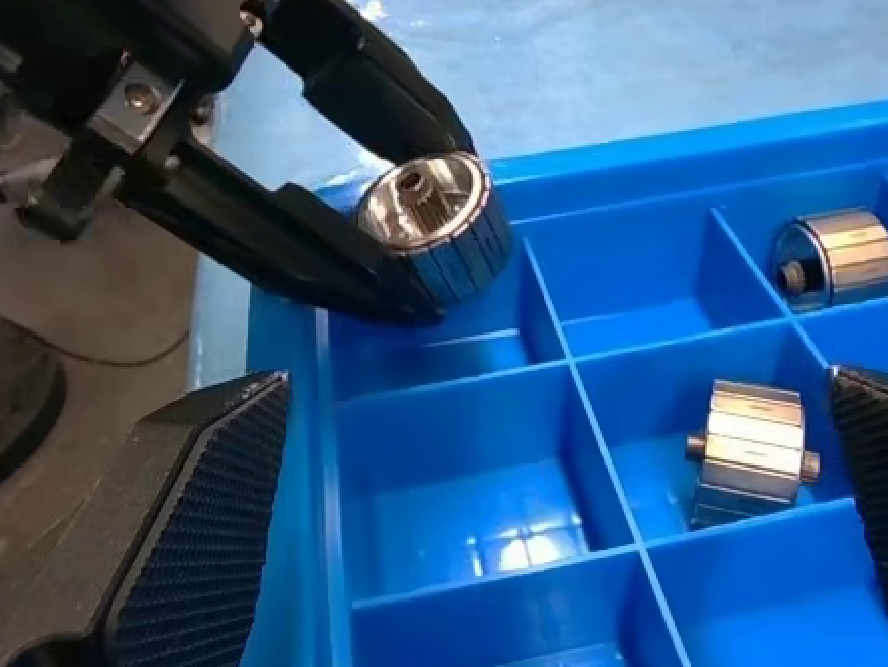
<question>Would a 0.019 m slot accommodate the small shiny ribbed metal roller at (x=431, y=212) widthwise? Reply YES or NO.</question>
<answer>NO.</answer>
